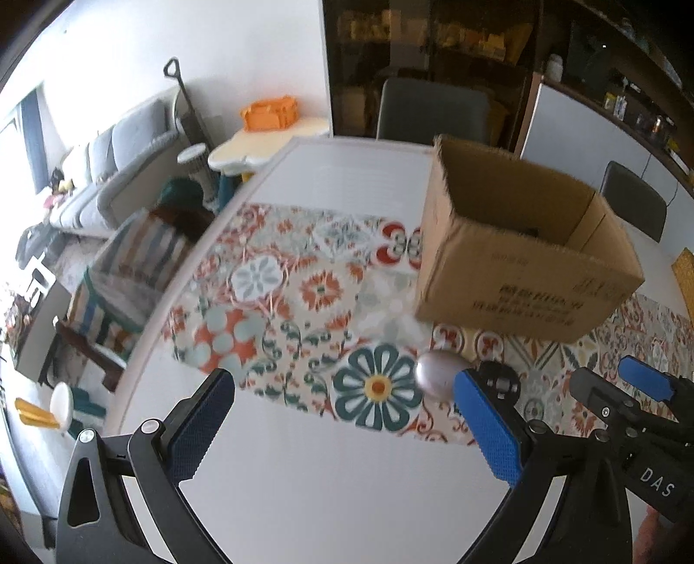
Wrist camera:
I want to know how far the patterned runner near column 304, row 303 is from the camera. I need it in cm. Approximately 31.1 cm.
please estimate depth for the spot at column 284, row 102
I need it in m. It's 1.181 m away.
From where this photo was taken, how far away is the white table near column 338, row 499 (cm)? It's about 19.1 cm away.
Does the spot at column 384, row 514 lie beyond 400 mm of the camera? no
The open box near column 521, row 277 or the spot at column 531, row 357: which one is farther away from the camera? The spot at column 531, row 357 is deeper.
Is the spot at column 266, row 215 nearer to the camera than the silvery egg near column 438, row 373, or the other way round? The silvery egg near column 438, row 373 is in front.
